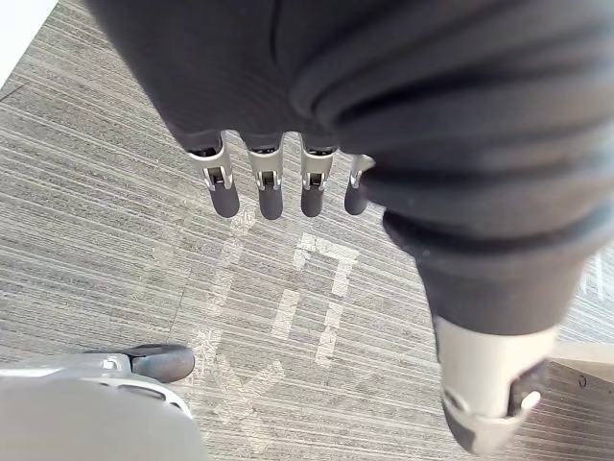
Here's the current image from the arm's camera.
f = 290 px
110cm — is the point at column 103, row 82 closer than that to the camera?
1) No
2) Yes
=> 2
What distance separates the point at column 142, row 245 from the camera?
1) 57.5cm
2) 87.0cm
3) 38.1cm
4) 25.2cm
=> 1
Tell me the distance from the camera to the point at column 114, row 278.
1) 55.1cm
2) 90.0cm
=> 1
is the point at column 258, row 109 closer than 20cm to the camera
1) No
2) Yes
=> 2
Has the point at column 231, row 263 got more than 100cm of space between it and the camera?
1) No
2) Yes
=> 1
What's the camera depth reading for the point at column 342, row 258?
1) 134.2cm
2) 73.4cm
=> 2
